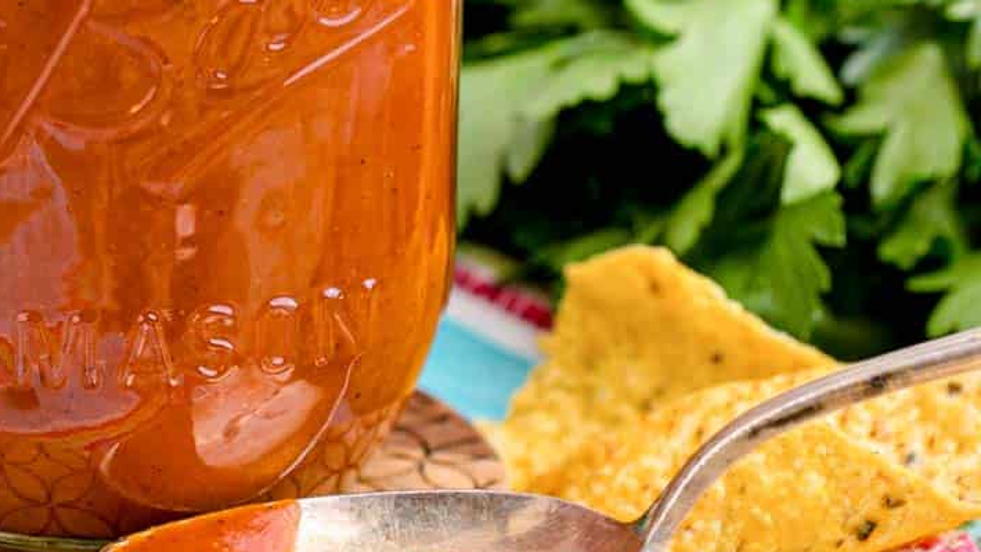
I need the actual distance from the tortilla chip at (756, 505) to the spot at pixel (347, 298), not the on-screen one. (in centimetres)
5.5
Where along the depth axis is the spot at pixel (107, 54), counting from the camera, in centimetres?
49.2
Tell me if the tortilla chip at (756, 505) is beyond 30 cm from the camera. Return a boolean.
true
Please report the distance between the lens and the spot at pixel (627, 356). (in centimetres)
56.6
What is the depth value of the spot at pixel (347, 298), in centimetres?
51.3
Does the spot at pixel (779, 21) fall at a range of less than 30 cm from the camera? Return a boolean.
false
